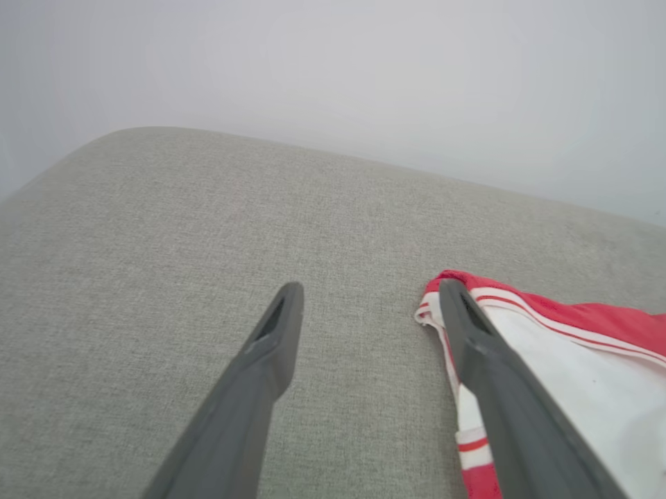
Distance from camera to the pale wall at [375, 70]: does it exceed 100 centimeters? Answer yes or no.
=> No.
Tell me: the point at [655, 311] or the point at [6, 17], which is nearer the camera? Answer in a sentence.
=> Of the point at [655, 311] and the point at [6, 17], the shallower in depth is the point at [655, 311].
which is nearer, the point at [569, 196] or the point at [504, 388]
Answer in a sentence.
=> Out of the point at [569, 196] and the point at [504, 388], closest to the camera is the point at [504, 388].
The point at [122, 182] and the point at [251, 390]: which of them is farther from the lens? Answer in a sentence.
=> Of the point at [122, 182] and the point at [251, 390], the one farther from the camera is the point at [122, 182].
